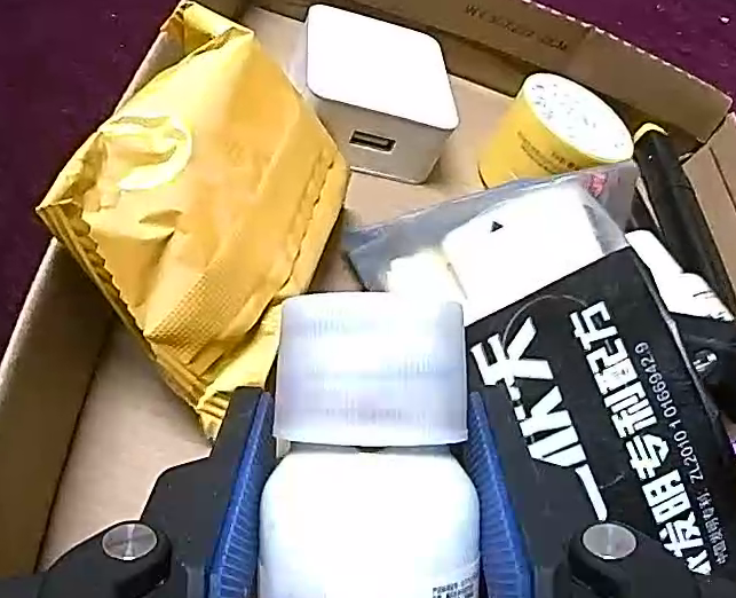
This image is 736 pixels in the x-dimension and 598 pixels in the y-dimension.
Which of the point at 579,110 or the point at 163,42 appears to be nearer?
the point at 163,42

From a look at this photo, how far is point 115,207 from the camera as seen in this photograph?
11.0 cm

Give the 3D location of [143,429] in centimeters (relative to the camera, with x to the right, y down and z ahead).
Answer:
(-4.5, 2.7, 13.4)

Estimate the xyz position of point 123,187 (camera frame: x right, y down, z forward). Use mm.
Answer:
(-41, -18, 112)

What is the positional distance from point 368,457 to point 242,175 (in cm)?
6.1

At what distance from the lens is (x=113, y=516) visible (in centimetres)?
12.2

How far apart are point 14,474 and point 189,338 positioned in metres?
0.04

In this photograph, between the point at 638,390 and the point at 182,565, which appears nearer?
the point at 182,565

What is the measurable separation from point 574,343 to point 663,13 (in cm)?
34.0

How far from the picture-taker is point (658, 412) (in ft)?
0.39

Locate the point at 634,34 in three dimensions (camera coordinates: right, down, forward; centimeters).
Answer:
(14.5, -14.0, 34.0)

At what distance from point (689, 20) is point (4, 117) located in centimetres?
40.3

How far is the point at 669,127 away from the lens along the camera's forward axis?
254 millimetres

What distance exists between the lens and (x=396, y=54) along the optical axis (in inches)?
7.78

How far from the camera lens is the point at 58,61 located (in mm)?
179

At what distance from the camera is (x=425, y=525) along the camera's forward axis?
89 mm

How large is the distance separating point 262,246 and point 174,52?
0.05 metres

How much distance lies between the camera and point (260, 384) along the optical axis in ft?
0.43

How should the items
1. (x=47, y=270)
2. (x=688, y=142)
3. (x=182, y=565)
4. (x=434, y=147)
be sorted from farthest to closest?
(x=688, y=142)
(x=434, y=147)
(x=47, y=270)
(x=182, y=565)

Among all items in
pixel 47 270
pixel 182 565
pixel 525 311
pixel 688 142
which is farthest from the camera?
pixel 688 142

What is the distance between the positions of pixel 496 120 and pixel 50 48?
5.92 inches

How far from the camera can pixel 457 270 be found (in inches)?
5.66

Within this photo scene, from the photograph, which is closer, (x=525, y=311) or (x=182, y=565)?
(x=182, y=565)
